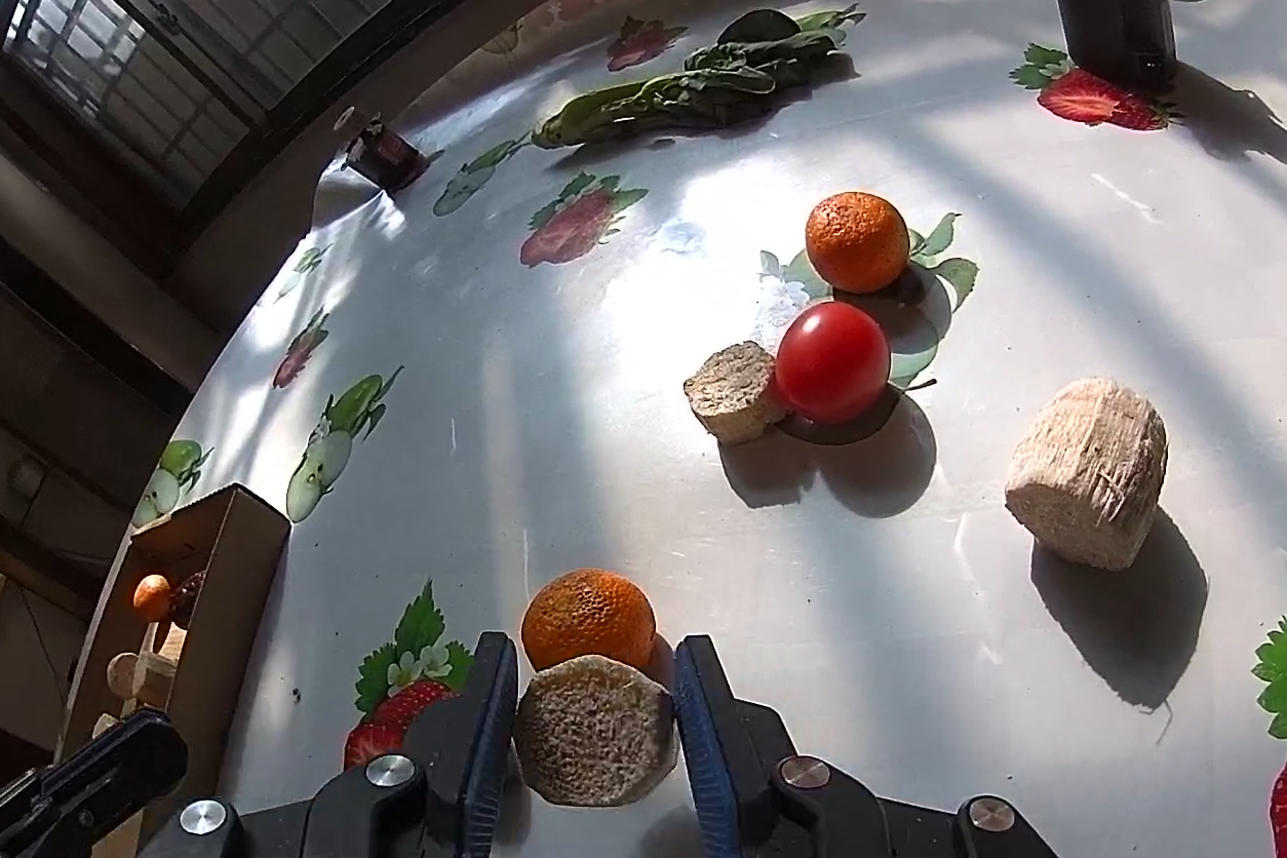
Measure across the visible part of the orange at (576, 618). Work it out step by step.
Real size ≈ 3.1 cm
Edges: (524, 618), (656, 620)
Size in the image = √((656 - 524)² + (620 - 618)²) = 132 px
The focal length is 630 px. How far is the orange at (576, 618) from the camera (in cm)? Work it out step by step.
Distance = focal length × real size / size in the image = 630 × 3.1 / 132 = 14.8 cm
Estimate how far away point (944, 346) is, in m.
0.151
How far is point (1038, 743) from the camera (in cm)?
9.4
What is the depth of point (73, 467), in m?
1.516
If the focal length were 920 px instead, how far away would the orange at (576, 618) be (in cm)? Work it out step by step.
Distance = focal length × real size / size in the image = 920 × 3.1 / 132 = 21.6 cm
